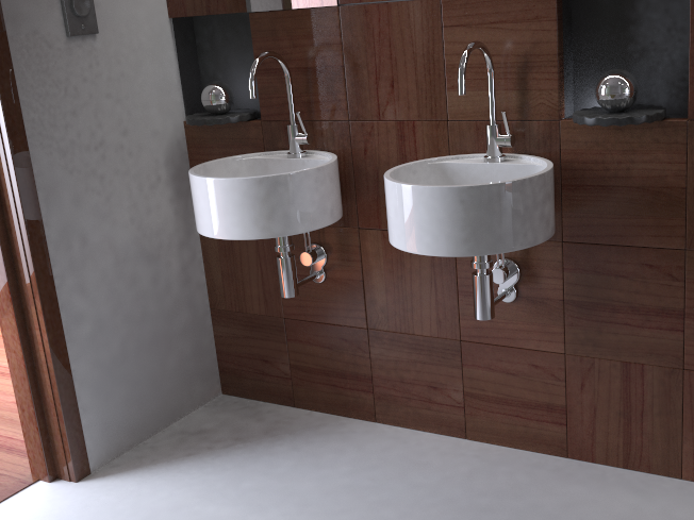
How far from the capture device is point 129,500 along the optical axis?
8.69 feet

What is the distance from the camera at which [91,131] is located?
2.74 meters

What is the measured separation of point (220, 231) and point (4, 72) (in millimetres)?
683

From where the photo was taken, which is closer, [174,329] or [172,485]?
[172,485]

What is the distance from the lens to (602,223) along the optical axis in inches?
93.9

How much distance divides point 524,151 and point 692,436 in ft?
2.82

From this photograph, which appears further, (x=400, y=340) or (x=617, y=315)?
(x=400, y=340)

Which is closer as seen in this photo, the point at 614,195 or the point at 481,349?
the point at 614,195

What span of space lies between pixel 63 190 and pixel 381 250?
913 mm

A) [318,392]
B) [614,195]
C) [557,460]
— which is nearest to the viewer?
[614,195]

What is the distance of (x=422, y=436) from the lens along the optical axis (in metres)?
2.85

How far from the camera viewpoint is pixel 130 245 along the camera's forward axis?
9.51 feet

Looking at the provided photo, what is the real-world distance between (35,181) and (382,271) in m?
1.00

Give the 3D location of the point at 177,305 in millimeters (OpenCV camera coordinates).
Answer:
(-551, 149, 3089)

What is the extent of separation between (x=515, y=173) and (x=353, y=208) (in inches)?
22.6

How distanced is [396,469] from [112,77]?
1.40m

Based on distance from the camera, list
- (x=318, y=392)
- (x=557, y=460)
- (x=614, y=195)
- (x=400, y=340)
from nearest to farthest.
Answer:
(x=614, y=195) → (x=557, y=460) → (x=400, y=340) → (x=318, y=392)

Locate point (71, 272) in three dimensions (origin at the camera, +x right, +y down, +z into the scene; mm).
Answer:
(-781, 37, 2714)

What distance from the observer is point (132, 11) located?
2.84 m

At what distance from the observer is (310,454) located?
2807 mm

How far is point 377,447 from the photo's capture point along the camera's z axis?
2812mm

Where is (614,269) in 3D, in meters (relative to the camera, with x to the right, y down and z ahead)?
(0.69, 0.02, 2.40)

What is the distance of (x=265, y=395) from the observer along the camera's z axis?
10.5ft
